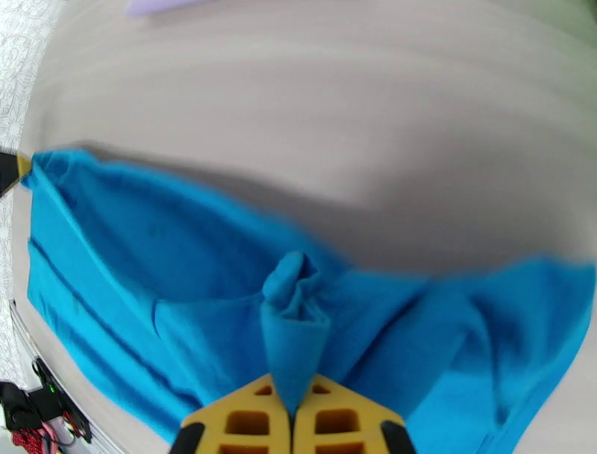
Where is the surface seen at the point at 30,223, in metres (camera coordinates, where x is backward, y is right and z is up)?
(-0.346, -0.411, 0.011)

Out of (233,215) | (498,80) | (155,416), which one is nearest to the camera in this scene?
(498,80)

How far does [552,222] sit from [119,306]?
12.67 inches

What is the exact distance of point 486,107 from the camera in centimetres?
12.8

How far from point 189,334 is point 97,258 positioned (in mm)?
123

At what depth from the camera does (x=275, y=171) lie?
17.6 centimetres

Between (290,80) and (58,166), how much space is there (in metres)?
0.29

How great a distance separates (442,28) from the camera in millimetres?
132

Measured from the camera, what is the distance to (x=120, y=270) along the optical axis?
211 millimetres

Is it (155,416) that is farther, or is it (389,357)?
(155,416)

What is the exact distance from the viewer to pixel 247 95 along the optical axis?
181 millimetres

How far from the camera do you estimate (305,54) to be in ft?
0.54

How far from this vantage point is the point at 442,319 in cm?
13.2

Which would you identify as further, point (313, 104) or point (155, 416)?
point (155, 416)

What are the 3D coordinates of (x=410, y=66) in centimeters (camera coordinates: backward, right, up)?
(-14.2, 6.2, 8.8)

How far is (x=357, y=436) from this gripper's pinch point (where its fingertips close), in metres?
0.04

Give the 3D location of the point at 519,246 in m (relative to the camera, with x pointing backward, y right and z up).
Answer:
(-0.125, 0.112, -0.008)

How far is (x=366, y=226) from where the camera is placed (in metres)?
0.16

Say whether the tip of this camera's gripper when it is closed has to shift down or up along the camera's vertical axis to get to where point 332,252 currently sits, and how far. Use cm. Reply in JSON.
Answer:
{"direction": "up", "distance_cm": 3.8}

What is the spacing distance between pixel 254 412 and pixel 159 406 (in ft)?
0.71

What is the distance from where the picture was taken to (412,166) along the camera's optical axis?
5.77 inches

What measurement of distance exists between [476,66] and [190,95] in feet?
0.61

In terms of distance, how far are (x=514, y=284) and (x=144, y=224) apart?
23.9 cm

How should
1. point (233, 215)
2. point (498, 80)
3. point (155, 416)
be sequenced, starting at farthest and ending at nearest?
point (155, 416), point (233, 215), point (498, 80)

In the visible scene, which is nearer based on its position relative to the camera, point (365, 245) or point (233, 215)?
point (365, 245)

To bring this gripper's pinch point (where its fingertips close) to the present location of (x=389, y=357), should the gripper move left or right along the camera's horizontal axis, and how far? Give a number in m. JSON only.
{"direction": "right", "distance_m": 0.042}

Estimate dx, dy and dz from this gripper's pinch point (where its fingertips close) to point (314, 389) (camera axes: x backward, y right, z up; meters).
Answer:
(0.012, 0.003, 0.005)
